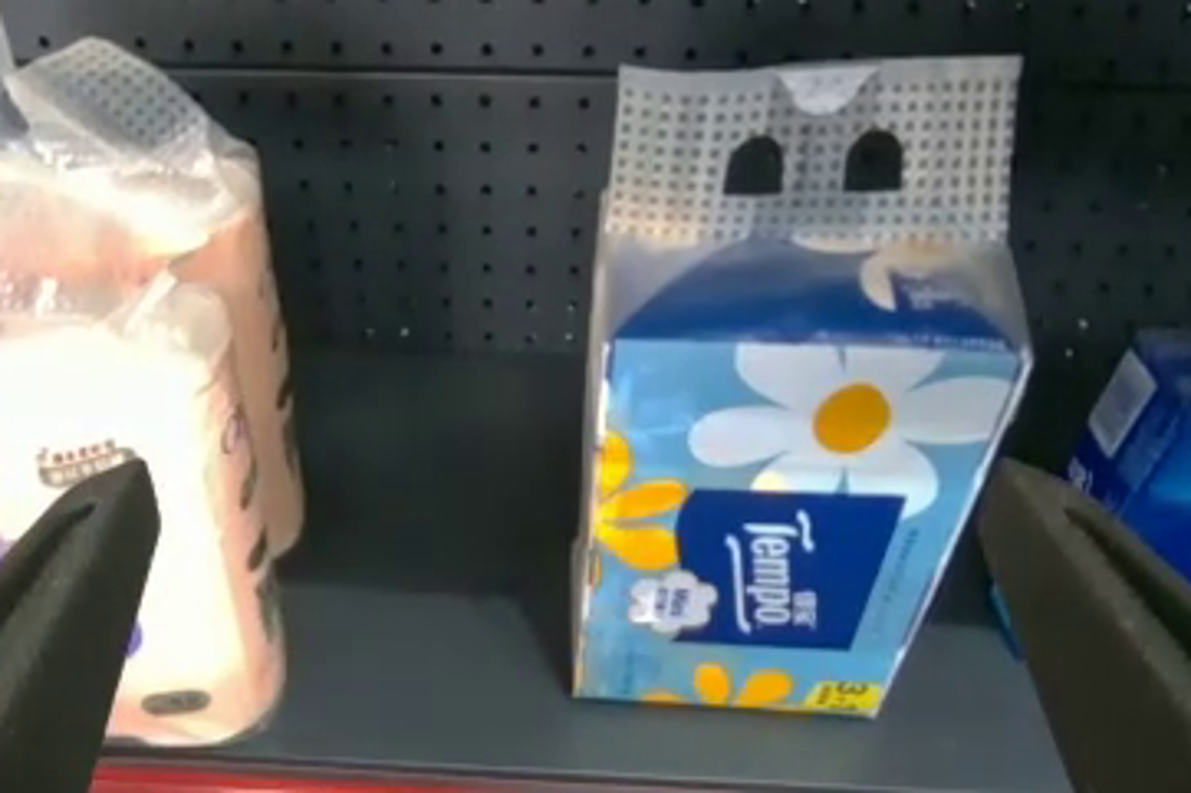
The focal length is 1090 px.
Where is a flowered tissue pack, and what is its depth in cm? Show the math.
Pixel: (807, 366)
Opposite edges: (590, 368), (1017, 392)
Apparent size = √((1017 − 590)² + (392 − 368)²) = 428 px
Real size ≈ 13.4 cm
Depth = focal length × real size / apparent size = 1090 × 13.4 / 428 = 34.1 cm
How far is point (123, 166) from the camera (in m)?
0.400
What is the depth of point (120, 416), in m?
0.350
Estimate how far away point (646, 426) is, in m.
0.358
